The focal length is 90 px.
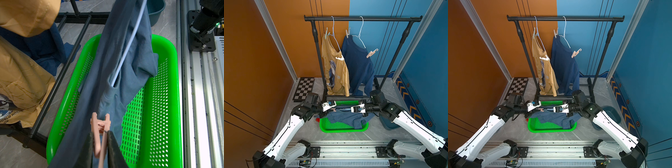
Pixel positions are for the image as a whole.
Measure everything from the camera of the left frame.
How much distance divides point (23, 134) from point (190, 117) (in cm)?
50.2

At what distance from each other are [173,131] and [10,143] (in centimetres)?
49.7

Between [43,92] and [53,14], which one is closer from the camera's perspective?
[53,14]

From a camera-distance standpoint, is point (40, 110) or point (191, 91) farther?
point (191, 91)

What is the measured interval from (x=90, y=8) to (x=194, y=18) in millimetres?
513

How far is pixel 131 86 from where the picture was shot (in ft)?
0.889

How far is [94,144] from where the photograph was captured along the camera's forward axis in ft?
0.263

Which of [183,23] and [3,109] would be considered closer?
[3,109]

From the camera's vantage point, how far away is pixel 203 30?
369 millimetres

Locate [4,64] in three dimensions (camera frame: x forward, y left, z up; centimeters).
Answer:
(15.1, 19.9, 3.4)

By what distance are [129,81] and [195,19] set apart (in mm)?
349

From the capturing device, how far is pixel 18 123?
30.0cm

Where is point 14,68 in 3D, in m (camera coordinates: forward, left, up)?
(0.165, 0.195, 0.029)

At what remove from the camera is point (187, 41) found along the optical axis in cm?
39.1

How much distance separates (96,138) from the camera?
8.4 cm

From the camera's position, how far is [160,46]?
0.933 feet

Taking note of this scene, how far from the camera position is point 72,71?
0.389 metres
